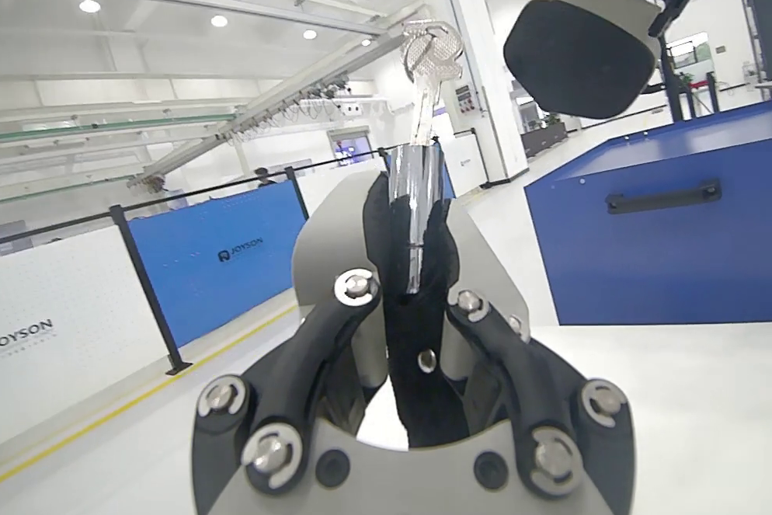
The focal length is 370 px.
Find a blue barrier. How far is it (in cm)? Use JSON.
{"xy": [217, 259], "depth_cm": 310.9}
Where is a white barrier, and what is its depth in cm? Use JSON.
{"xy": [41, 328], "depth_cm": 229.0}
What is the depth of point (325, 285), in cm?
9.5
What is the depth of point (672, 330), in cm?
48.7
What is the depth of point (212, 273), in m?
3.06
